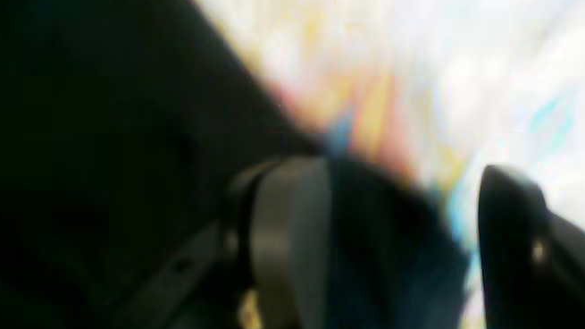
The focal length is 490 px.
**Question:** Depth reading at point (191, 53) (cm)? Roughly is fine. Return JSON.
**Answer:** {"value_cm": 15}

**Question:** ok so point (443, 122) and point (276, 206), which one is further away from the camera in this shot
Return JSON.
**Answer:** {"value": "point (443, 122)"}

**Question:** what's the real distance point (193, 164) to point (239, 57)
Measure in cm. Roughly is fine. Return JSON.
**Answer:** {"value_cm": 3}

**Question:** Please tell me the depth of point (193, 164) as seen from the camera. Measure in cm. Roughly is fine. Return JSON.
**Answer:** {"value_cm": 15}

